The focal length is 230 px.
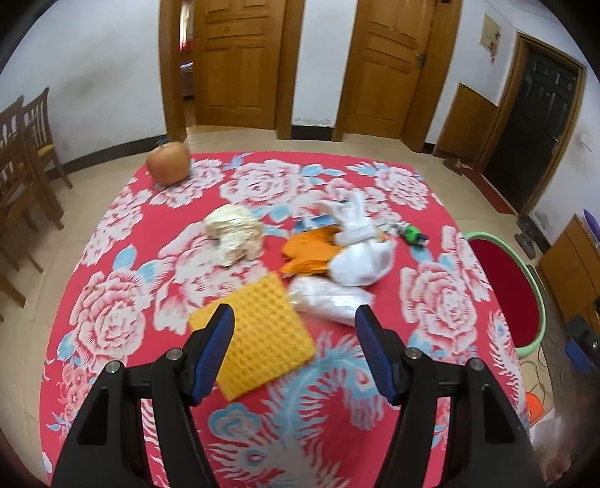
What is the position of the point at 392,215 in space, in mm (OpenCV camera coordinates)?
(135, -47, 306)

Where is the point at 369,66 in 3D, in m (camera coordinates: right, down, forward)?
(0.619, -1.559, 1.454)

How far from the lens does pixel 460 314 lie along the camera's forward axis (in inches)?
8.13

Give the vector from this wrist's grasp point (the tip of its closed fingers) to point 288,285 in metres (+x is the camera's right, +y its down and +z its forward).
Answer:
(-0.008, 0.000, 0.085)

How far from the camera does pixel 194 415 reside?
12.7cm

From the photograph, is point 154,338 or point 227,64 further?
point 227,64

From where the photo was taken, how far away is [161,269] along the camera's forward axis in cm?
21.0

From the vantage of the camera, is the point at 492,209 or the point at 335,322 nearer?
the point at 335,322

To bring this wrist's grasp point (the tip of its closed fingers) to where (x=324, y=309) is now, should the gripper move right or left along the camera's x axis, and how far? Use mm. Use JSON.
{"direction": "right", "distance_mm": 21}

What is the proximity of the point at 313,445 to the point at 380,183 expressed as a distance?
1.217ft

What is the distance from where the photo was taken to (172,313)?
181 millimetres

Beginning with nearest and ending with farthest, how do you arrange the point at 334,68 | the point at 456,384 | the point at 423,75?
1. the point at 456,384
2. the point at 334,68
3. the point at 423,75

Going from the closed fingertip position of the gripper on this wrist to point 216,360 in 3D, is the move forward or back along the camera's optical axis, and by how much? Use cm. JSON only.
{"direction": "back", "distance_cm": 4.6}

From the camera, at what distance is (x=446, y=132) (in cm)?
177.5

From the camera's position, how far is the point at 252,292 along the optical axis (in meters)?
0.179

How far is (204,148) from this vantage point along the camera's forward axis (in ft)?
4.971

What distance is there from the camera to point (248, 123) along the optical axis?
5.869 feet

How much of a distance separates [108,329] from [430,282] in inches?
13.63

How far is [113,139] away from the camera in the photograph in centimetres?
127.7

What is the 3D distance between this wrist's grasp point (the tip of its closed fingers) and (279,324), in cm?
4.2

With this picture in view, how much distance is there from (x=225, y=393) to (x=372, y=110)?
2.312 meters

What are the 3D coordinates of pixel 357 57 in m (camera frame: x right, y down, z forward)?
(0.446, -1.409, 1.234)

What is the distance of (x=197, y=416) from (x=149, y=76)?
6.149ft

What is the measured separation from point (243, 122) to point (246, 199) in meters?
1.860

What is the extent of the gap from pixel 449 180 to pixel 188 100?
2713 millimetres

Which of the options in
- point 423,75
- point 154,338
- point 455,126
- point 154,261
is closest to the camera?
point 154,338

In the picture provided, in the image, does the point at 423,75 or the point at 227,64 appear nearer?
the point at 227,64
